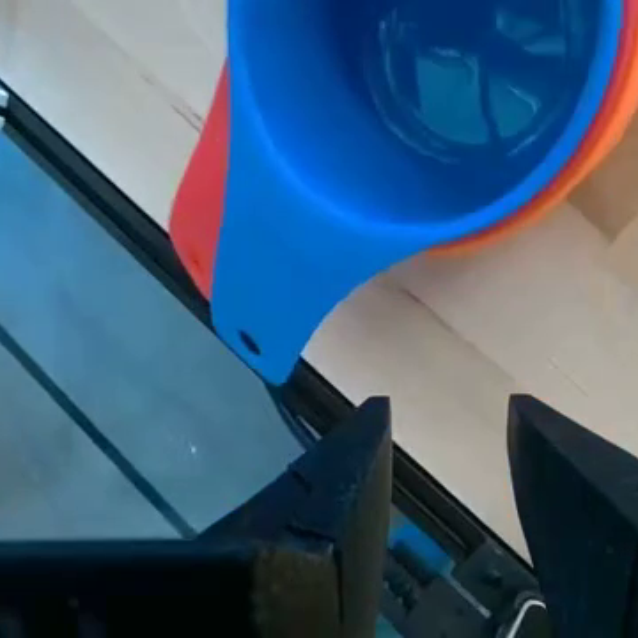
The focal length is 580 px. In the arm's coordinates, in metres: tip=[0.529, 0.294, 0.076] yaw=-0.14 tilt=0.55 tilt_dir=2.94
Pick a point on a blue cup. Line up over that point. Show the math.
Blue cup: at (415, 105)
Where the gripper would land: (565, 319)
Offset right in the image ≈ -0.040 m
Offset up in the image ≈ 0.057 m
Image right, in the arm's axes = (cos(yaw), sin(yaw)) = (cos(-0.14), sin(-0.14)) = (0.990, -0.140)
Image up, in the arm's axes = (-sin(yaw), cos(yaw)) = (0.140, 0.990)
Move = offset right × image right + offset up × image up = -0.040 × (0.990, -0.140) + 0.057 × (0.140, 0.990) = (-0.032, 0.062) m
New position = tip + move = (0.529, 0.294) + (-0.032, 0.062) = (0.497, 0.356) m
Length of the move = √((-0.032)² + 0.062²) = 0.070 m
Lined up before the move (within 0.02 m)? 0.070 ≥ 0.02, so no
